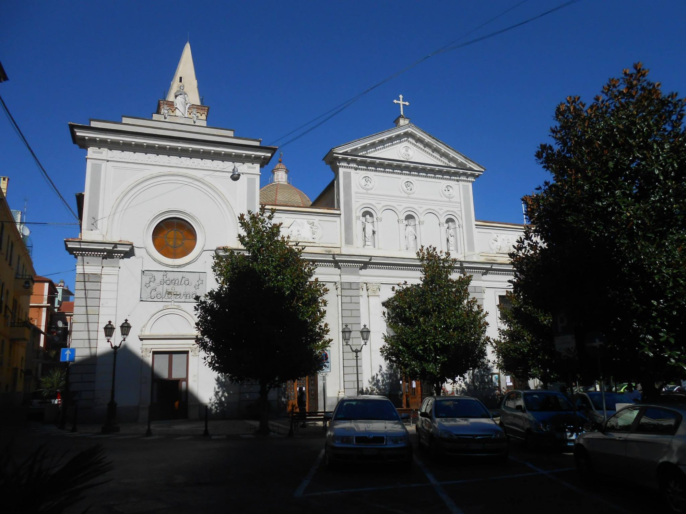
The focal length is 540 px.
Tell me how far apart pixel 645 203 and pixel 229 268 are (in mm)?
14234

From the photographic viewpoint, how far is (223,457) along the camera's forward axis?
1246 centimetres

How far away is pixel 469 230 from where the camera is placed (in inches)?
1257

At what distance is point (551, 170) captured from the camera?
12625 mm

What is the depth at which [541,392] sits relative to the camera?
595 inches

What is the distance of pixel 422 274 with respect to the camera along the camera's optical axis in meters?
30.0

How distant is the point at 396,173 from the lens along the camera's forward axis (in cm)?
3127

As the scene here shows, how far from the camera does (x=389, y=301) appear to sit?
26.6m

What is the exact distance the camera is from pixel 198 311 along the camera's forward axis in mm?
25406

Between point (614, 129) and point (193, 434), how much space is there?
16.1m

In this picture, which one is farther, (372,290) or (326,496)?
(372,290)

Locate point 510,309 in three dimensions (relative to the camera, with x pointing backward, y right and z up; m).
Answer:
(-27.34, 8.47, -2.66)

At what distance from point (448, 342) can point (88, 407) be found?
1567cm

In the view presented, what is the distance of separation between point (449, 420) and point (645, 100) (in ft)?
26.1

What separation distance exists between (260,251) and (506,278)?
17.6 m

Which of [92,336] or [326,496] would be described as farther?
[92,336]

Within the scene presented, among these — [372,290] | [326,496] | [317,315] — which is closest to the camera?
[326,496]

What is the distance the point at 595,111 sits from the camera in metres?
11.9

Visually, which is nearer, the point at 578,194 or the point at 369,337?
the point at 578,194

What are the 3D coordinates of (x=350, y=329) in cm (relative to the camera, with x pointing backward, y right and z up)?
(-2405, 33, -324)

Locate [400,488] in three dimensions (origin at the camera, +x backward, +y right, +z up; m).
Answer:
(-8.93, 0.95, -3.83)

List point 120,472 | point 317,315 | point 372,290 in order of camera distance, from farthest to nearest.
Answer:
1. point 372,290
2. point 317,315
3. point 120,472

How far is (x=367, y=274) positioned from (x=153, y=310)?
11137 mm
